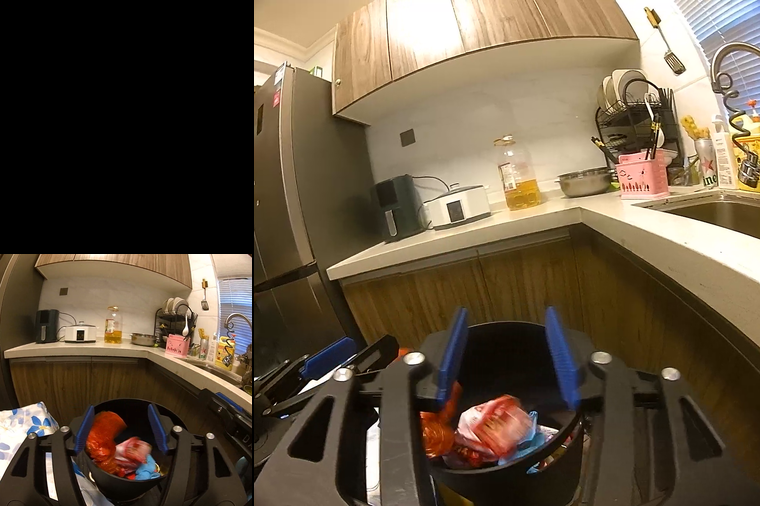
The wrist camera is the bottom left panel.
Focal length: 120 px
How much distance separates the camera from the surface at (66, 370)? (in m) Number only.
0.642
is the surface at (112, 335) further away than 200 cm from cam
No.
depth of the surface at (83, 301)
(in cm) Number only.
93.7
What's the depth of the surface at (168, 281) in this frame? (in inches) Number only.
31.6
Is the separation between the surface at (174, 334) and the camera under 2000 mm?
Yes.
